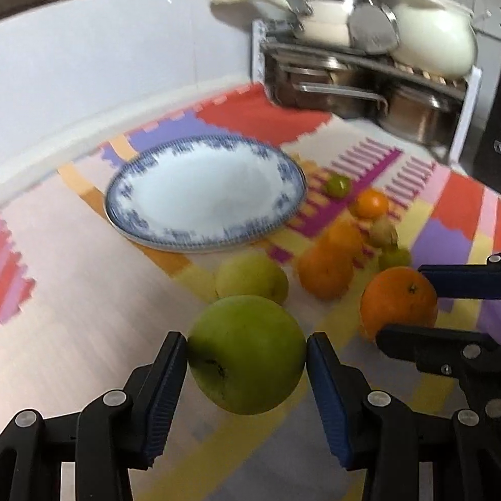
[request] From the camera's point of view, is the blue-rimmed white plate or the large green apple farther away?
[reply] The blue-rimmed white plate is the farther one.
[request] The large green apple — how wide is it in reality?
[reply] About 1.8 inches across.
